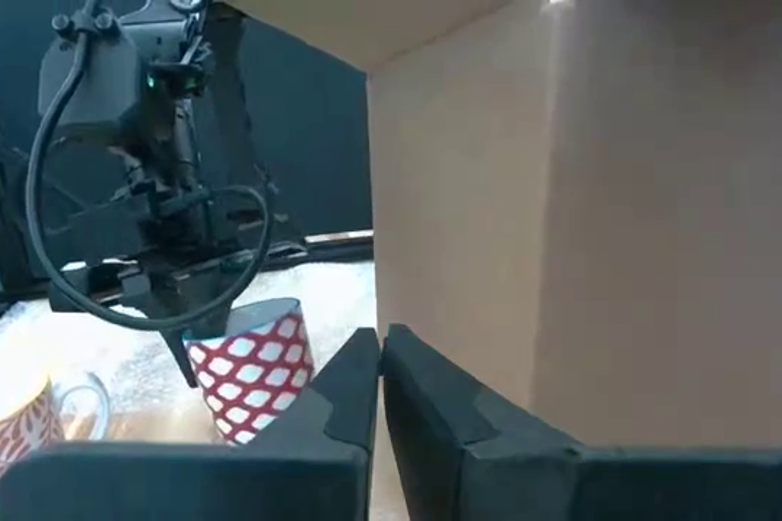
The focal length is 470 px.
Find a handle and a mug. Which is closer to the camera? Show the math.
Handle: at (100, 427), depth ~ 38.2 cm
Mug: at (254, 362), depth ~ 32.2 cm
Depths: 32.2 < 38.2
Closer to the camera: mug
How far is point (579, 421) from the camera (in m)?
0.16
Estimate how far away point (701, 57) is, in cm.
12.4
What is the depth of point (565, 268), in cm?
13.8
